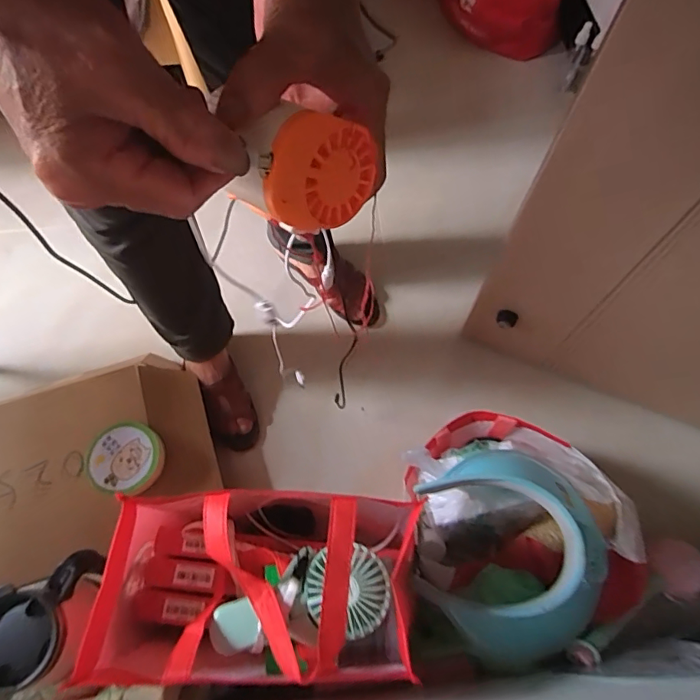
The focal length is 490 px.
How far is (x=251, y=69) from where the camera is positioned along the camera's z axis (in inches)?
8.36

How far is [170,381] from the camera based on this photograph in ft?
2.460

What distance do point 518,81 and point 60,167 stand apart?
121.5 centimetres

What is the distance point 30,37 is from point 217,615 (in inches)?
18.97

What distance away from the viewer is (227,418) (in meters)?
0.772

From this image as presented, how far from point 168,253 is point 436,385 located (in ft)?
1.523

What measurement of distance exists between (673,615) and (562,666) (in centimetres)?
21.9

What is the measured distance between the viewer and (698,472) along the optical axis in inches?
30.52

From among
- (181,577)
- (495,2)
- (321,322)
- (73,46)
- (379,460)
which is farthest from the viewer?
(495,2)

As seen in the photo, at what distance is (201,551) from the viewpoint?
58.2cm

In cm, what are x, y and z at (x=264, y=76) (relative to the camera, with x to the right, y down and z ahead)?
(-3.7, -11.8, 21.3)

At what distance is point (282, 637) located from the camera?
0.438 m

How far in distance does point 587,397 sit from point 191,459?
0.626 meters

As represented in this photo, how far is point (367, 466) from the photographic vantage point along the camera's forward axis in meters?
0.781

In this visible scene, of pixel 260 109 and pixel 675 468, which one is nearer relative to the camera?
pixel 260 109

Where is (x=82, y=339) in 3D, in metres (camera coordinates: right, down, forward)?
(-0.467, -0.018, 0.861)

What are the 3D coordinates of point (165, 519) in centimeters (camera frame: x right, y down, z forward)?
(-22.6, 20.7, 60.3)

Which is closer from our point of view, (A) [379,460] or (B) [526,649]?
(B) [526,649]

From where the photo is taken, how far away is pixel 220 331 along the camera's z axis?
73.7cm

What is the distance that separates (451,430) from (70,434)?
543 millimetres

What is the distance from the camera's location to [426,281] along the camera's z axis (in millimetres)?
886

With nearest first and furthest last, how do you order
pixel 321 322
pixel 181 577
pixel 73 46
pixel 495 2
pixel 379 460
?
pixel 73 46
pixel 181 577
pixel 379 460
pixel 321 322
pixel 495 2
